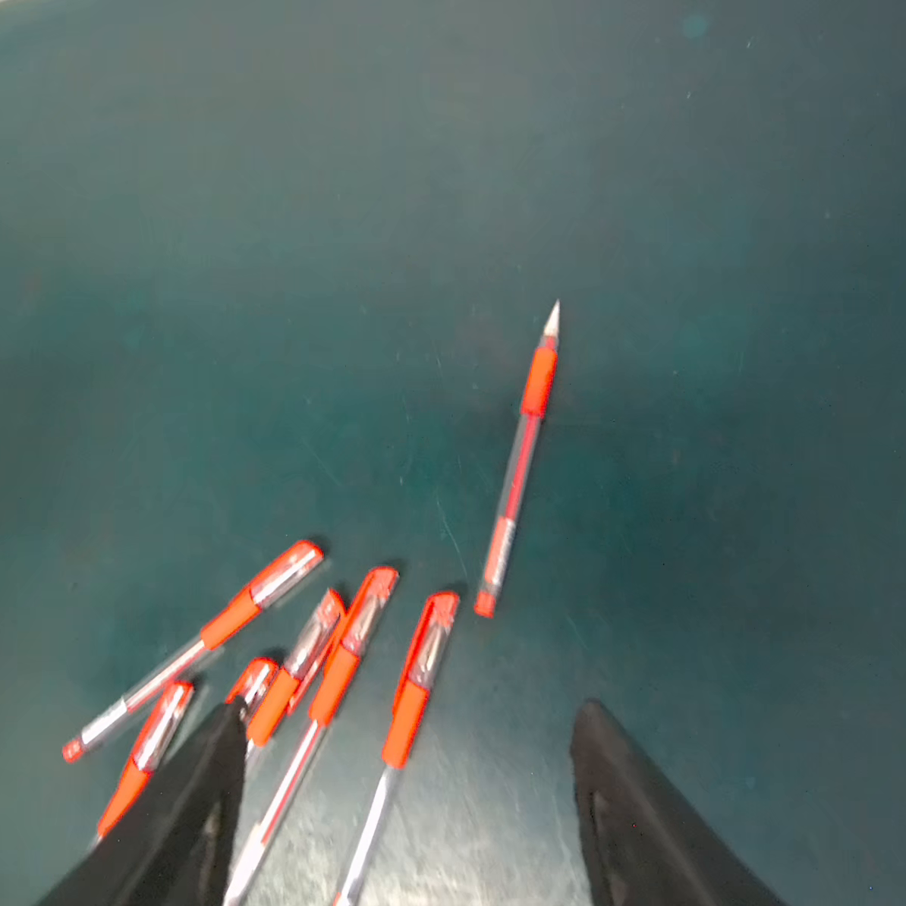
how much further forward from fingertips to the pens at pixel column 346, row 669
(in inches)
3.7 in
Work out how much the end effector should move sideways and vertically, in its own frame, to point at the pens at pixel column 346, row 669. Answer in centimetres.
left: 2.3 cm, down: 9.1 cm
